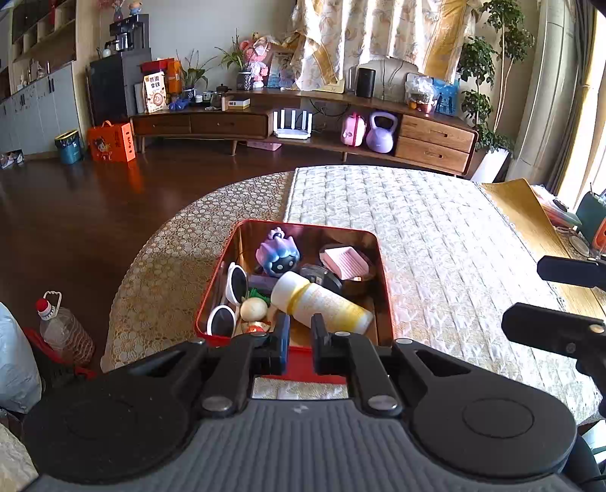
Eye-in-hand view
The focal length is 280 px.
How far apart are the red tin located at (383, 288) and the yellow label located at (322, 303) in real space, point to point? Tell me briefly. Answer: Roughly 0.070 m.
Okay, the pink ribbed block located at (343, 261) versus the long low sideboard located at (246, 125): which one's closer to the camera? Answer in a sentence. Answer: The closer one is the pink ribbed block.
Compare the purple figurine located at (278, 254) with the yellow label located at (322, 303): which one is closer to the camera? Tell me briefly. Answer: Closer: the yellow label
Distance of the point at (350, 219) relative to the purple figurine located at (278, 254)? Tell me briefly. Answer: Roughly 0.206 m in a straight line.
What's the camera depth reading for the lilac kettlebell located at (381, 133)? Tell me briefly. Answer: Looks like 1.633 m.
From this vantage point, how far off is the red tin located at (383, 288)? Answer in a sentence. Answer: The depth is 0.297 m.
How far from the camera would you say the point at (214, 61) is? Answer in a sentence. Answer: The point at (214, 61) sits about 1.747 m away.
